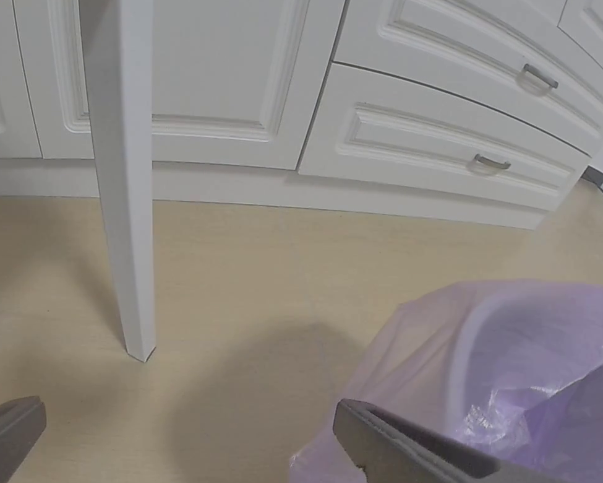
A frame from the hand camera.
Q1. Which of the surface at (320, 178) or the surface at (191, 412) is the shorter distance from the camera?
A1. the surface at (191, 412)

Q2. Could you check which is nearer to the camera, the surface at (315, 184) or the surface at (173, 272)?
A2. the surface at (173, 272)

Q3. How far does the camera sit from the surface at (303, 95)? Roughly is fine.
A3. 0.43 m

Q4. Given 0.6 m, is the surface at (274, 85) nearer the camera than that?
A4. yes

Q5. Find the distance between the surface at (229, 96) and the surface at (303, 95). Roughly is fine.
A5. 0.10 m

Q6. What distance separates the surface at (229, 96) from the camera? Roughly is fine.
A6. 0.40 m

